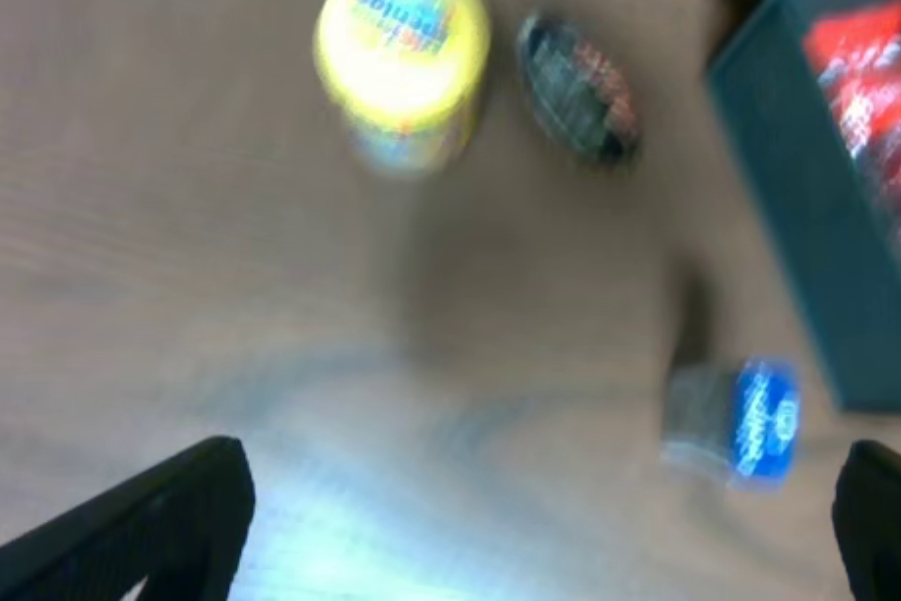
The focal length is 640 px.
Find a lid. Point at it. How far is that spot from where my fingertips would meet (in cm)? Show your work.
Where the fingertips would meet: at (532, 474), depth ≈ 9.5 cm
Lid: at (401, 28), depth ≈ 20.8 cm
Ahead = object depth − fingertip depth = 20.8 − 9.5 = 11.3 cm
Right of the fingertips ≈ -4.4 cm
Down from the fingertips ≈ -10.6 cm
Distance = √(ahead² + right² + down²) = √(11.3² + (-4.4)² + (-10.6)²) = 16.1 cm
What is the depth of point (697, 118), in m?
0.321
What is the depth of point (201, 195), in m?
0.277
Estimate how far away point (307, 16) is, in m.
0.300
